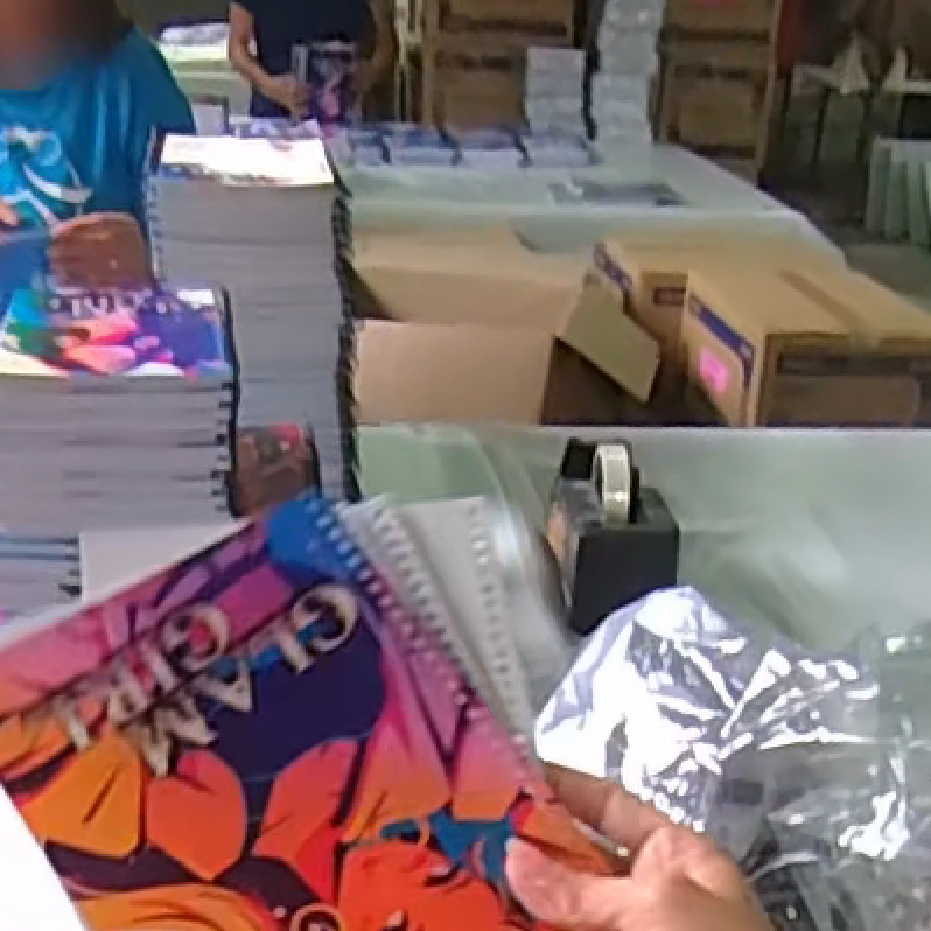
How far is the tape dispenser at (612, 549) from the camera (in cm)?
103.5
